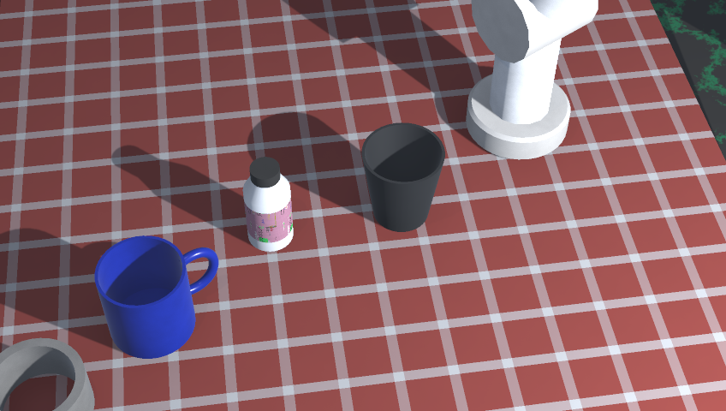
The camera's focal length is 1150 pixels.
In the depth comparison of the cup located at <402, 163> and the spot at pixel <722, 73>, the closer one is the cup located at <402, 163>.
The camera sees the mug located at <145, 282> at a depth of 115.2 centimeters.
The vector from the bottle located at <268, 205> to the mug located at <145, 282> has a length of 14.7 centimeters.
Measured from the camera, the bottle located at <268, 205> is 114.1 centimeters away.
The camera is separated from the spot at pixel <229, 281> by 117.1 centimeters.
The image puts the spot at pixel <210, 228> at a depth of 121.6 centimeters.
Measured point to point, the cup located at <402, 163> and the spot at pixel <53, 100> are 42.8 centimeters apart.
